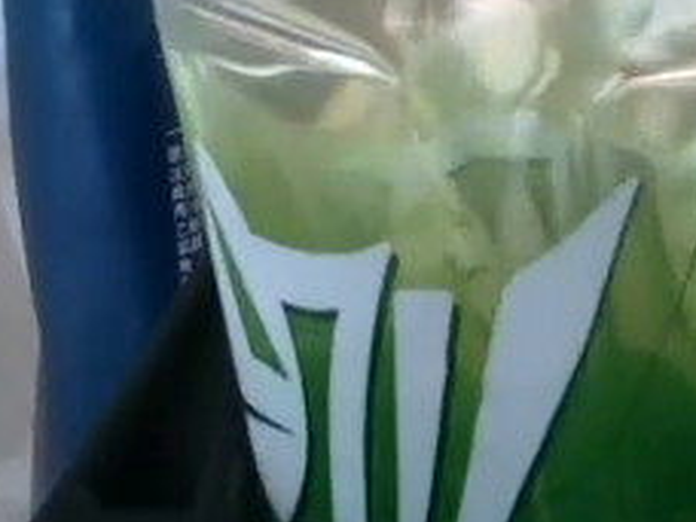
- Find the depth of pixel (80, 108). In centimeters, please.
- About 13.8 centimeters.
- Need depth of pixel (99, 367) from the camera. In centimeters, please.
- About 15.5 centimeters.
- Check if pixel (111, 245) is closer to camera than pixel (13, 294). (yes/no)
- Yes.
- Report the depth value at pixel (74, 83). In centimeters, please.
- About 13.6 centimeters.
